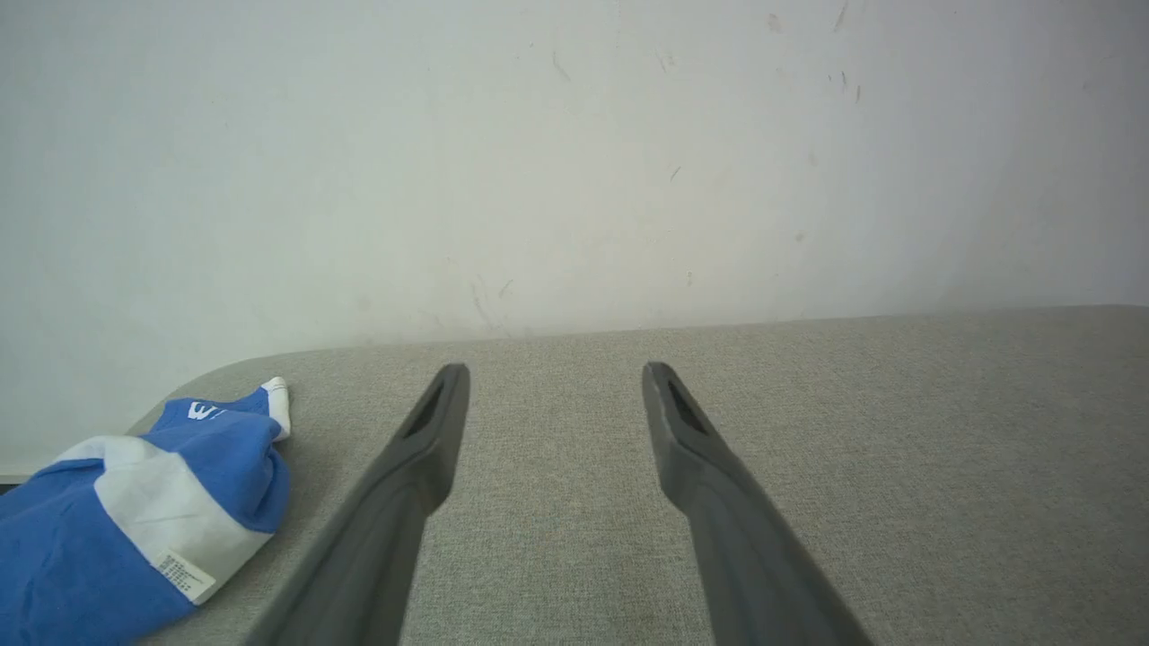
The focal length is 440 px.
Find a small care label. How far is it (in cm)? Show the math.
Pixel: (181, 572)
Endpoints: (160, 561), (205, 591)
Size in the image = √((205 - 160)² + (591 - 561)²) = 54 px
Physical size ≈ 2.5 cm
Depth = focal length · physical size / size in the image = 440 · 2.5 / 54 = 20.4 cm
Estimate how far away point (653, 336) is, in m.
0.376
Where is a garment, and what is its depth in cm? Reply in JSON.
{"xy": [137, 521], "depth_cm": 19.9}
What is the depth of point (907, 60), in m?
0.418
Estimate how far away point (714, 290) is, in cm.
55.8
